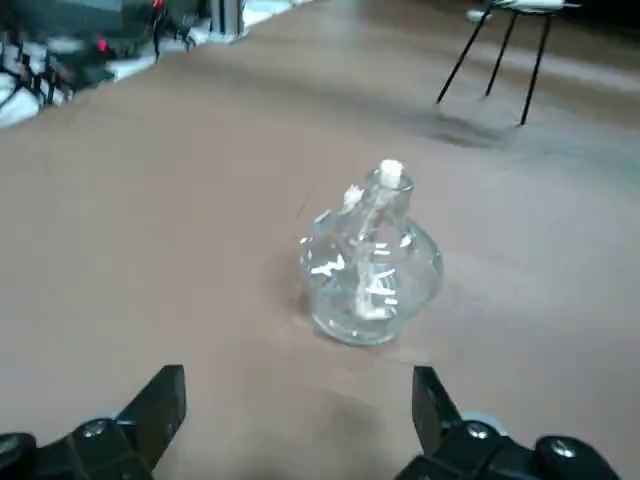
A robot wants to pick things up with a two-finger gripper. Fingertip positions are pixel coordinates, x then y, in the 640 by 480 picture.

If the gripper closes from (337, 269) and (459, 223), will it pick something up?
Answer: No

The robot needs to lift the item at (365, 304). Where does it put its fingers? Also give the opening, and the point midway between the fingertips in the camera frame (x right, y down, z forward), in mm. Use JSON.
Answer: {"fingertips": [[319, 208], [435, 237]], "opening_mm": 61, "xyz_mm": [28, -12, 202]}

